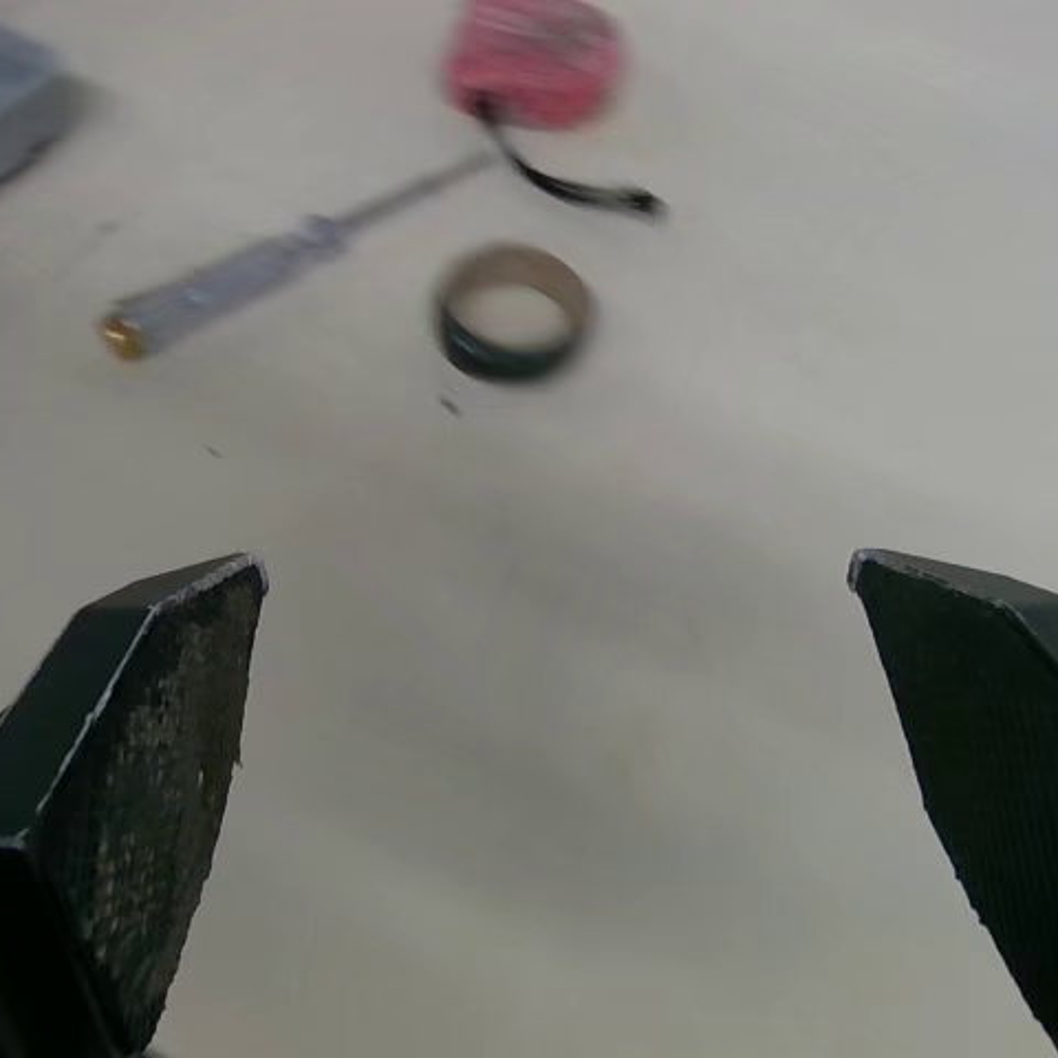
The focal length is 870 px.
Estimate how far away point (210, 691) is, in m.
0.083
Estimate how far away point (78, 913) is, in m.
0.059
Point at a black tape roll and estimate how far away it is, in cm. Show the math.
Location: (499, 265)
Edges: (437, 312), (591, 312)
Size in pixels = 591 − 437 = 154 px
Real size ≈ 4.4 cm
Depth = focal length × real size / size in pixels = 870 × 4.4 / 154 = 24.9 cm
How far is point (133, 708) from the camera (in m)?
0.067
